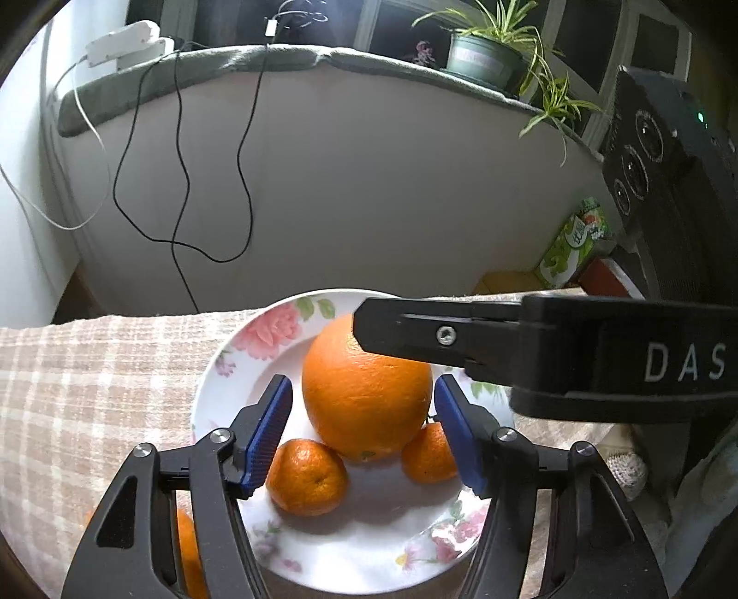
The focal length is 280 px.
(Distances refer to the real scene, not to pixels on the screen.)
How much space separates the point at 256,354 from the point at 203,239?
0.363 metres

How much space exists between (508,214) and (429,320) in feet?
2.079

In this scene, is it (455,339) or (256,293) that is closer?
(455,339)

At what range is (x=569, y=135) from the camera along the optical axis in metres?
0.428

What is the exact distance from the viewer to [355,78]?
0.301m

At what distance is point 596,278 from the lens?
1.985 ft

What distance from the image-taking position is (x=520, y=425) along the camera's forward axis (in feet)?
0.595

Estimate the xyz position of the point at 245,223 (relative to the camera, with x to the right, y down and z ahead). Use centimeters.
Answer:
(-20.0, -13.9, 43.4)

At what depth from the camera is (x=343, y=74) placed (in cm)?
29.2

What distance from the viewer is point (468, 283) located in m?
0.743

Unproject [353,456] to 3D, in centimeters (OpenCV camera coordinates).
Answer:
(-0.5, 6.8, 11.6)

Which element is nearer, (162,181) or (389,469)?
(389,469)

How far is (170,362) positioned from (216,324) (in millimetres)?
46

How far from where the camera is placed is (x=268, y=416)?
8.9cm

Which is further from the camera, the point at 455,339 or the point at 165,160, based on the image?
the point at 165,160

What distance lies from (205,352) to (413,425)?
0.478 feet

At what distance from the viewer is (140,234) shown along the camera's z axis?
358mm

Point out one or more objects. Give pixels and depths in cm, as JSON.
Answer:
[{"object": "flowered plate", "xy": [239, 350], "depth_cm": 14.9}]
